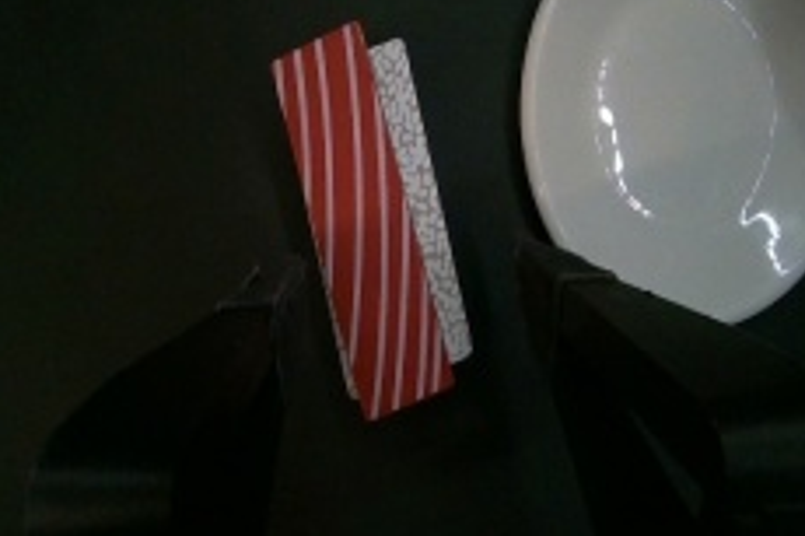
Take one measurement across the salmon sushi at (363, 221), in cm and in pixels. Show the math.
True size ≈ 3.7 cm
Opposite edges: (313, 233), (439, 203)
Size in pixels = sqrt((439 - 313)^2 + (233 - 203)^2) = 130 px
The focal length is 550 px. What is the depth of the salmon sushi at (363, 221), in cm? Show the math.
Depth = focal length * true size / size in pixels = 550 * 3.7 / 130 = 15.7 cm
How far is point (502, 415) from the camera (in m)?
0.171
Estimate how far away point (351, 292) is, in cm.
14.8
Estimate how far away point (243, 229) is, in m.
0.175
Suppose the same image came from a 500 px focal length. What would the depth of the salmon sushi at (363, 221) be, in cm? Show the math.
Depth = focal length * true size / size in pixels = 500 * 3.7 / 130 = 14.2 cm
